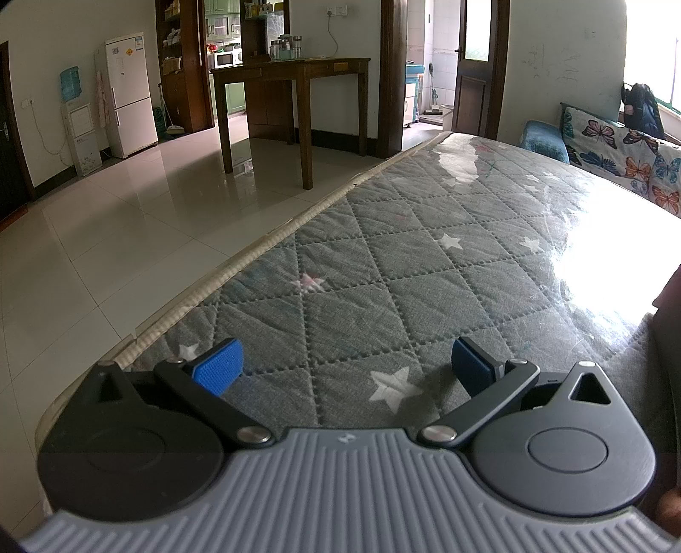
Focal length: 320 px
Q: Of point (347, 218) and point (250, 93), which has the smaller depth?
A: Point (347, 218).
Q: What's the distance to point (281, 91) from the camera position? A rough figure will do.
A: 2.4 m.
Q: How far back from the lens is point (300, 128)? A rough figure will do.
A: 1.6 m.
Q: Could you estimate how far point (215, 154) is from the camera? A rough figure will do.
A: 2.5 m.
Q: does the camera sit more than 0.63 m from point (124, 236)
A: Yes.
